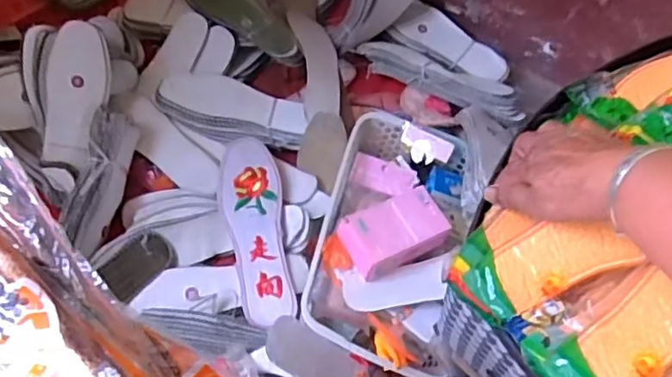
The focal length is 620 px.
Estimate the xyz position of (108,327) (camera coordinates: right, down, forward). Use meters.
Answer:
(-0.098, 0.060, 0.266)

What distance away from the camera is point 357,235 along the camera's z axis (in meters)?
0.68

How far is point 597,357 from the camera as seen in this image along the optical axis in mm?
411

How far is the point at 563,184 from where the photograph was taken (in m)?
0.42

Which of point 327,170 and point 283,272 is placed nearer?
point 283,272

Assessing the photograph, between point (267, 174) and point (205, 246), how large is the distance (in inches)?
4.77

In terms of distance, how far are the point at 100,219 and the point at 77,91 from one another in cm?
16.6

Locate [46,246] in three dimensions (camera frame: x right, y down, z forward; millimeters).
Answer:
(-130, 26, 277)

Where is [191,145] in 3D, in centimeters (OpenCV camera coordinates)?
(-19.4, -5.7, 82.6)

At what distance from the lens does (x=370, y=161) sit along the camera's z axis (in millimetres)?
782

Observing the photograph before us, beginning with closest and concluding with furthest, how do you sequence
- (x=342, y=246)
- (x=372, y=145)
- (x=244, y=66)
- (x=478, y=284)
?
(x=478, y=284)
(x=342, y=246)
(x=372, y=145)
(x=244, y=66)

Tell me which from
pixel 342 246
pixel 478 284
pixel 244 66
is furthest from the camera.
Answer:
pixel 244 66

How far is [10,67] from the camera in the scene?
0.78 m

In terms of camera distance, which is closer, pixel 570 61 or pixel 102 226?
pixel 102 226

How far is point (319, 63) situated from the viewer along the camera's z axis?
85.9 cm

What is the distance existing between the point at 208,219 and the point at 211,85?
7.81 inches

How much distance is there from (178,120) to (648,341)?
0.63 meters

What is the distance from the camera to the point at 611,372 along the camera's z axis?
0.41 metres

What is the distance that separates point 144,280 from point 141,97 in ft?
0.86

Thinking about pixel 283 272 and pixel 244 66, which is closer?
pixel 283 272

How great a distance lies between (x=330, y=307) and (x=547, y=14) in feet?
1.73

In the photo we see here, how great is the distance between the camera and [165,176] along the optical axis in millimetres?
812

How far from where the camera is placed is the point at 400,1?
0.89m
